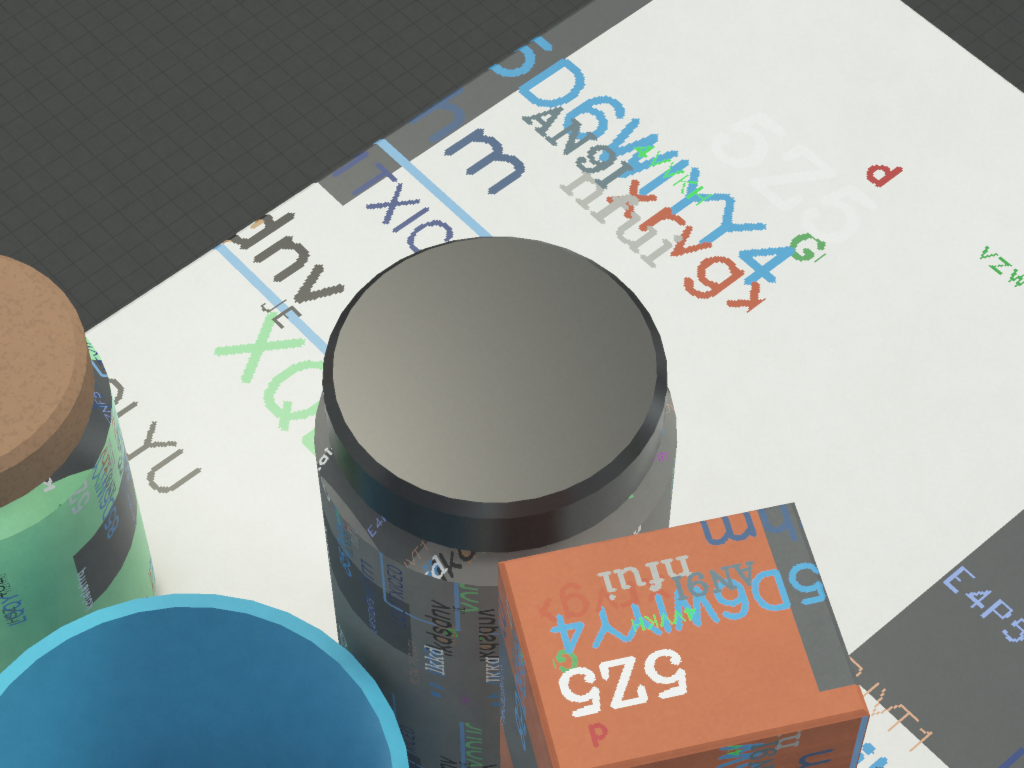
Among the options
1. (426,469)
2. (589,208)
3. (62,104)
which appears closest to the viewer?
(426,469)

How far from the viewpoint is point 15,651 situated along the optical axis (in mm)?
520

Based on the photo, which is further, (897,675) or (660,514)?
(897,675)

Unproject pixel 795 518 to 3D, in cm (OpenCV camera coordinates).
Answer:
(4.1, 1.9, 35.3)

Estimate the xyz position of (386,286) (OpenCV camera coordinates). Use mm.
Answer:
(-22, -17, 439)

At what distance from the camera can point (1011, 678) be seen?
0.56 meters

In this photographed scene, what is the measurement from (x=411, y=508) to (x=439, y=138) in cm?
24.8

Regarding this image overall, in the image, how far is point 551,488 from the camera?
414mm

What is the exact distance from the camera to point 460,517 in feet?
1.36

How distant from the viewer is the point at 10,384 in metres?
0.48

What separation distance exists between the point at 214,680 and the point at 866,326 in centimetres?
20.5

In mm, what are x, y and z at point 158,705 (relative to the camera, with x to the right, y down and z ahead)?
(-72, 65, 499)

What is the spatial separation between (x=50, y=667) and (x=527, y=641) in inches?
6.13

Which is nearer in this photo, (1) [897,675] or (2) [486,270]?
(2) [486,270]

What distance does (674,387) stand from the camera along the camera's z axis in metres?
0.60

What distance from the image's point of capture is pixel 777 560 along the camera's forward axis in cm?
34.9

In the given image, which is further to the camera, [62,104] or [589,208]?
[62,104]

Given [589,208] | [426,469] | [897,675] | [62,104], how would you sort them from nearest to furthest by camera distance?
[426,469]
[897,675]
[589,208]
[62,104]

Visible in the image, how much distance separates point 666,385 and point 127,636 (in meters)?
0.12

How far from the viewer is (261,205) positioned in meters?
1.43

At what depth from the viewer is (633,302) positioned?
0.44 metres

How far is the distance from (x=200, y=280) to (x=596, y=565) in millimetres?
293

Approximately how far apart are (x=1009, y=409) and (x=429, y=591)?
8.57 inches
